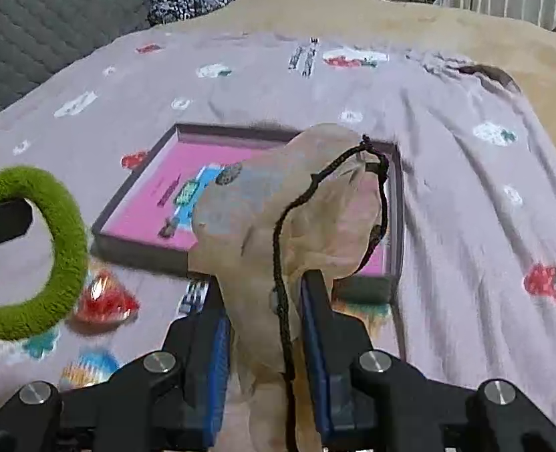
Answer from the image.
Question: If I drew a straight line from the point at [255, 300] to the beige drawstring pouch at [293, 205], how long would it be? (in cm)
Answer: About 2.7 cm

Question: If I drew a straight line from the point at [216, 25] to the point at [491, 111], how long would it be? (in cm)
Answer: About 83.2 cm

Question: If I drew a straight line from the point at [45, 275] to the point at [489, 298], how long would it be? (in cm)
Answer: About 42.5 cm

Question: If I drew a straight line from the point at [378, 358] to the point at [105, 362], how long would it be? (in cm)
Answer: About 24.5 cm

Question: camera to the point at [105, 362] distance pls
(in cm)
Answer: About 26.5 cm

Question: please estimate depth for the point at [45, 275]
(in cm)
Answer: About 36.3 cm

